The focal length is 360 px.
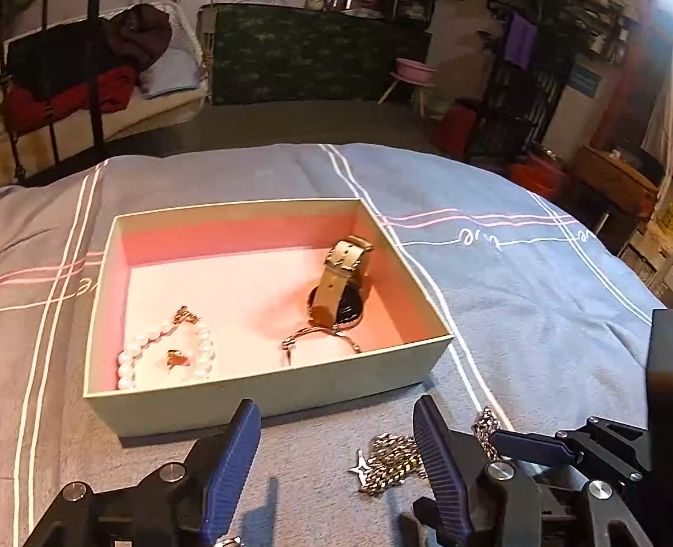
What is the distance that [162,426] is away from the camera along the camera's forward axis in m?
0.158

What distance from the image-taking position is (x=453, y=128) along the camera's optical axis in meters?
1.944

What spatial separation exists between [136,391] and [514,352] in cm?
26.1

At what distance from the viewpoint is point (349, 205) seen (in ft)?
0.947

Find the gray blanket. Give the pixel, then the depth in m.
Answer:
[511,293], 0.310 m

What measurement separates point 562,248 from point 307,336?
375 millimetres

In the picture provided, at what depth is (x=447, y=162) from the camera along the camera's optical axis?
517mm

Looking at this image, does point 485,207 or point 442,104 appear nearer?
point 485,207

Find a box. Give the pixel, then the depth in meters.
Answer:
(269,393), 0.167 meters

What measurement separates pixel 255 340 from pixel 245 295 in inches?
1.64

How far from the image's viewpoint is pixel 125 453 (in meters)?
0.150

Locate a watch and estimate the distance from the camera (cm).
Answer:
[340,286], 22.1 cm

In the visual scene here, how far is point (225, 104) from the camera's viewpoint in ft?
7.015

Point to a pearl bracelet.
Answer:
[164,349]

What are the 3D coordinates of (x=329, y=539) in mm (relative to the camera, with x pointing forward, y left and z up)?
(136, 4, -128)

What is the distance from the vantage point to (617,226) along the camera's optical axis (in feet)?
5.548

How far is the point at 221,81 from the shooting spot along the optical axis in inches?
79.04

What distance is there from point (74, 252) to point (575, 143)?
277.9 cm

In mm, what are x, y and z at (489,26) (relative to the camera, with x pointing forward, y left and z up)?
(2133, -1194, 2015)

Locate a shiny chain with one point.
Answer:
[389,464]

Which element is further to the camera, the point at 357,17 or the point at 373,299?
the point at 357,17

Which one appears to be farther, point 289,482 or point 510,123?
point 510,123
